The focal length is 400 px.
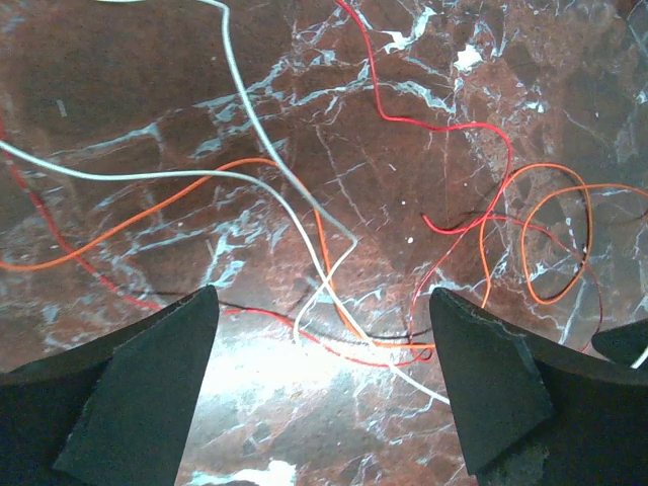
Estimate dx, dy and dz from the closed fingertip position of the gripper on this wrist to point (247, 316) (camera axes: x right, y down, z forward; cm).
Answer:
(-3.7, 2.3, 7.4)

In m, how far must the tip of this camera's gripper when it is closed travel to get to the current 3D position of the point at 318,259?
0.084

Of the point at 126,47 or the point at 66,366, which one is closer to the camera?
the point at 66,366

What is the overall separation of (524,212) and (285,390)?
206mm

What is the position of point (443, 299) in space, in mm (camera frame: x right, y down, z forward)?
(41, 19, 136)

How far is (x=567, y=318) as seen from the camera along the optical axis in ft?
1.026

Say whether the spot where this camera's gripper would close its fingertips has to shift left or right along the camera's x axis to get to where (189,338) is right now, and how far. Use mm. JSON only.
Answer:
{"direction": "left", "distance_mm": 34}

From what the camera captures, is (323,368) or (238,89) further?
(323,368)

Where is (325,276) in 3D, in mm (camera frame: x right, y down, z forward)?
(0, 19, 236)

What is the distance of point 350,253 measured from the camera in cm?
24.0

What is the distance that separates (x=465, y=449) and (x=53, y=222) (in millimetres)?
196

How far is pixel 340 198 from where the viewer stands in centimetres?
23.3

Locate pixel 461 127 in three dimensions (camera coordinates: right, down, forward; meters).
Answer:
(0.088, -0.076, 0.256)

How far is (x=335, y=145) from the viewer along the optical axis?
228 millimetres

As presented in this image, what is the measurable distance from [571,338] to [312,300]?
226 millimetres

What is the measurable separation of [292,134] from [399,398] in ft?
0.606

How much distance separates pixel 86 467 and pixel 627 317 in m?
0.405

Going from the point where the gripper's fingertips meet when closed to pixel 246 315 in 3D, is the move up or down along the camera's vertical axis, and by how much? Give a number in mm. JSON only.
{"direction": "down", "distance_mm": 22}

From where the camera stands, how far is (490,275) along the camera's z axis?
280 millimetres

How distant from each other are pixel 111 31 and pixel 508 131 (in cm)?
24.2

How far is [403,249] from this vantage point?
25.2cm

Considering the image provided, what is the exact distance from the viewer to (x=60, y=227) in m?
0.186

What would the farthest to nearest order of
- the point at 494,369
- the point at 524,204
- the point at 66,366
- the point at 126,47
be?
1. the point at 524,204
2. the point at 126,47
3. the point at 494,369
4. the point at 66,366

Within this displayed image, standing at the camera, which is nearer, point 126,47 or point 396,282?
point 126,47

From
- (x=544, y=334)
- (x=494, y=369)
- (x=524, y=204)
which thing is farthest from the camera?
(x=544, y=334)

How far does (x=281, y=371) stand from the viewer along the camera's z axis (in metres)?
0.235

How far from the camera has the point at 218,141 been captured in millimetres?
206
